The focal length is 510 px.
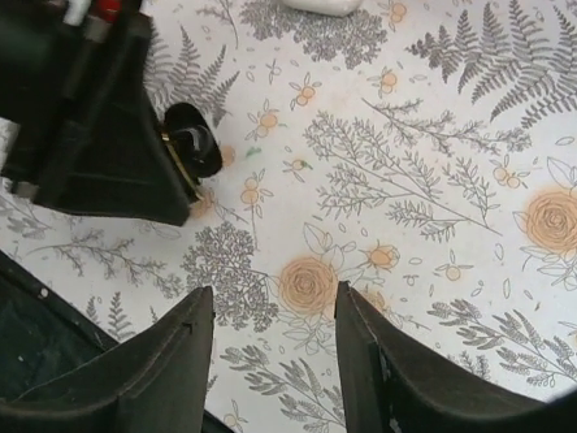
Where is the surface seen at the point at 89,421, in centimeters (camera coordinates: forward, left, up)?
(5.3, 2.1, -2.2)

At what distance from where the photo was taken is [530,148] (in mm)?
356

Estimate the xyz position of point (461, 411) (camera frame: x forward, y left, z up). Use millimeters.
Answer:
(61, -21, -24)

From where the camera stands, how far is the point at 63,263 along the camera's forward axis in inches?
15.02

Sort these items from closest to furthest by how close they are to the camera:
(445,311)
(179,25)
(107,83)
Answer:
(107,83), (445,311), (179,25)

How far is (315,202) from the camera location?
36.7 centimetres

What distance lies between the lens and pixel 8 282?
1.270 ft

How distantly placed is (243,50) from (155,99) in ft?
0.264

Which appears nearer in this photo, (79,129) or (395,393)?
(395,393)

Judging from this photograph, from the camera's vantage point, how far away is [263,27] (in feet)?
1.348

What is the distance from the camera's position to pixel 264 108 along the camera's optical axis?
15.43 inches

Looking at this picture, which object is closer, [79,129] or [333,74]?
[79,129]

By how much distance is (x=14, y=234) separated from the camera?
0.394 m

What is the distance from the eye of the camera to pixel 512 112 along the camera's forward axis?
36.4 centimetres

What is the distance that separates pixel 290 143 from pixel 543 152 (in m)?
0.176

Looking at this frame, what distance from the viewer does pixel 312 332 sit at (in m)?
0.343

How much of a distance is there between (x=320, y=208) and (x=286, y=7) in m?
0.170

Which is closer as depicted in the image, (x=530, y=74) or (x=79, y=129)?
(x=79, y=129)

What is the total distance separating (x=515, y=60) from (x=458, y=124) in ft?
0.211

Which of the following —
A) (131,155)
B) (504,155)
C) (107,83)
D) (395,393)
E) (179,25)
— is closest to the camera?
(395,393)

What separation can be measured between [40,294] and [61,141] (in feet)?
0.669

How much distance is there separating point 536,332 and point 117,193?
0.877ft

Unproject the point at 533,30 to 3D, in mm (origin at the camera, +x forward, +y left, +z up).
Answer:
(378, -179, 135)
